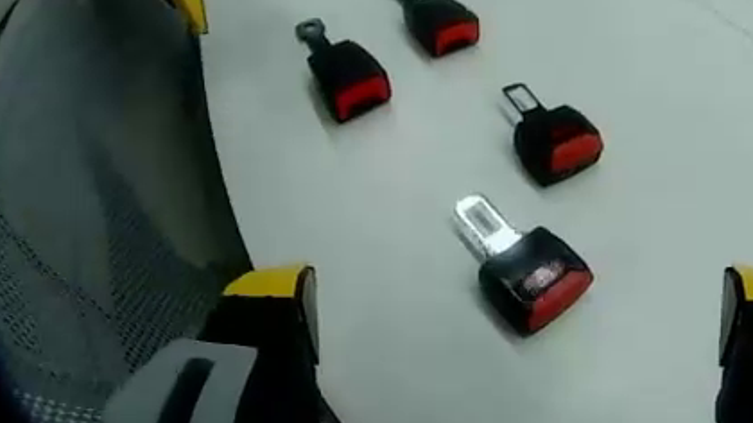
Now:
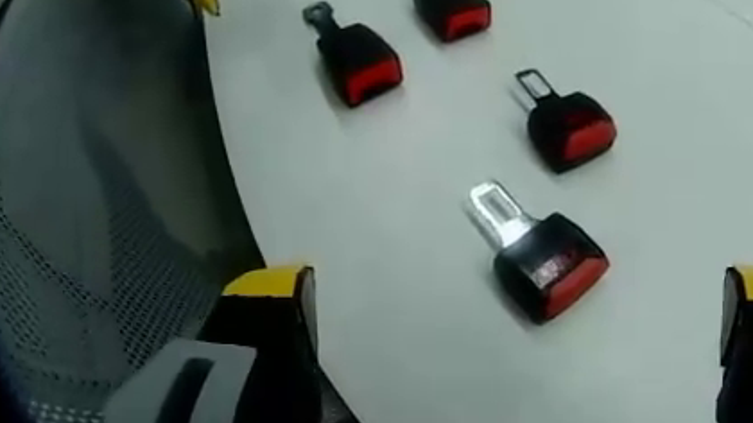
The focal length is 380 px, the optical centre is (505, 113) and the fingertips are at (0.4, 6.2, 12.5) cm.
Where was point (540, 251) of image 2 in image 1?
[524, 265]
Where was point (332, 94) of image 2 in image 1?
[323, 109]
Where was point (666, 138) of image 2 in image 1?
[655, 149]
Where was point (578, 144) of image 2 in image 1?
[563, 157]
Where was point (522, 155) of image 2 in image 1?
[508, 168]
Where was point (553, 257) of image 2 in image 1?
[537, 270]
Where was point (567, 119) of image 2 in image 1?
[553, 132]
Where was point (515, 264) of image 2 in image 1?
[498, 277]
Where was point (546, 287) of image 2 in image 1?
[530, 300]
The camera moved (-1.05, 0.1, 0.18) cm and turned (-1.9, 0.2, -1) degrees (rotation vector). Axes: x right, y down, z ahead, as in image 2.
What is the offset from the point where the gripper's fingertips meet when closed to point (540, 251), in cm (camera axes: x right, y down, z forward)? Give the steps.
In image 1: (524, 265)
Lens distortion: small
Without the rotation = (524, 265) rotated by (1.9, -0.2, 1) degrees = (520, 251)
Parallax in x = 520 - 540 = -20 px
Pixels from centre = 520 - 505 = 15 px
Depth = (focal length * move right - pixels from centre * move ahead) / parallax = (380 * (-1.05) - 15 * 0.18) / (-20) = (-399 - 2.7) / (-20) = -401.7 / (-20) = 20.1 cm
Right of the camera ~ 1.9 cm
Down from the camera ~ 7.7 cm
From the fingertips = (right, down, depth) - fingertips = (1.9, 7.7, 20.1) - (0.4, 6.2, 12.5) = (1.5, 1.5, 7.6) cm
Would closing now pinch that exact spot? no
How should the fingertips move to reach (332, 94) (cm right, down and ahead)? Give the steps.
In image 1: (323, 109)
Lens distortion: too large to triangulate
Depth ~ 28.4 cm
Right of the camera ~ -13.9 cm
Down from the camera ~ -1.6 cm
From the fingertips = (right, down, depth) - fingertips = (-13.9, -1.6, 28.4) - (0.4, 6.2, 12.5) = (-14.3, -7.8, 15.9) cm
Would closing now pinch that exact spot? no
